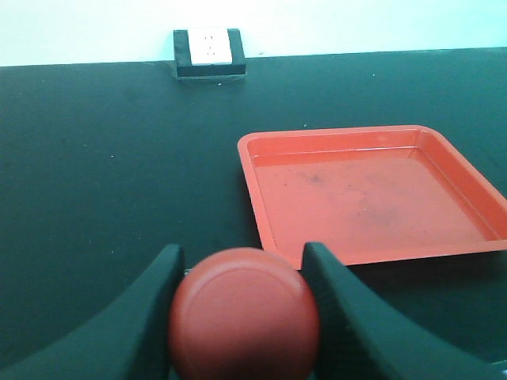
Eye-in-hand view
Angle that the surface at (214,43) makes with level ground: 31°
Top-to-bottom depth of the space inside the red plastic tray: 1.2 inches
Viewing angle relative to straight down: 49°
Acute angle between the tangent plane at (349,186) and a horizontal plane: 1°
